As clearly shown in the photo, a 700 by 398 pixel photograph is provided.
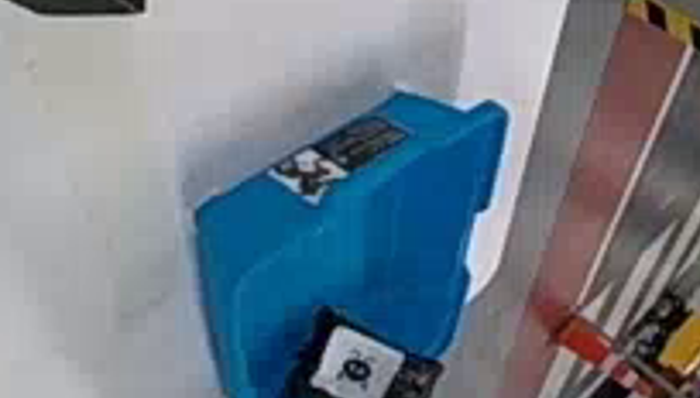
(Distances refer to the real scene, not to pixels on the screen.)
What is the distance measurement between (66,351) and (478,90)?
0.37 meters

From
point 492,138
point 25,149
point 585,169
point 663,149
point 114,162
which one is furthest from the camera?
point 663,149

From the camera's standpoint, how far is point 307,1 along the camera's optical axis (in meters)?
0.42

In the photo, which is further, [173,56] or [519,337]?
[519,337]

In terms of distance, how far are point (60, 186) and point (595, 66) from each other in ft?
8.81

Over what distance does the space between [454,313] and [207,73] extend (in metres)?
0.36

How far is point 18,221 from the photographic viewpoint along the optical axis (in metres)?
0.38

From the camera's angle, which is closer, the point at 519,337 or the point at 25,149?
the point at 25,149

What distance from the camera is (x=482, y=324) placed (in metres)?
3.67

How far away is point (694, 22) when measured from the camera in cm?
244.8

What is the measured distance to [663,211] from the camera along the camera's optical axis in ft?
15.92

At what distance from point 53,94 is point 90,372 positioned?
0.20m

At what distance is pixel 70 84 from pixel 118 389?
24.0 centimetres

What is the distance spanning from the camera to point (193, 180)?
0.45m

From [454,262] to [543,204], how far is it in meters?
2.75

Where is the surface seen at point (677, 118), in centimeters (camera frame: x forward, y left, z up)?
(385.9, -175.7, 43.4)

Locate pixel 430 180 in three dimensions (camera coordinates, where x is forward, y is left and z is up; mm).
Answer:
(578, -64, 15)

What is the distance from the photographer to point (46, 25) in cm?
33.0

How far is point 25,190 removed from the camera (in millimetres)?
369

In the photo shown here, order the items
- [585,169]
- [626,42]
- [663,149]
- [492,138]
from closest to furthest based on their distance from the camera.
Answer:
1. [492,138]
2. [626,42]
3. [585,169]
4. [663,149]

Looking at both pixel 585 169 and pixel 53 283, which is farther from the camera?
pixel 585 169

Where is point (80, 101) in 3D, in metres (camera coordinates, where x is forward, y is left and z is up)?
(0.362, 0.126, 0.046)

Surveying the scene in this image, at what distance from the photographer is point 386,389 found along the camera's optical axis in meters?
0.53
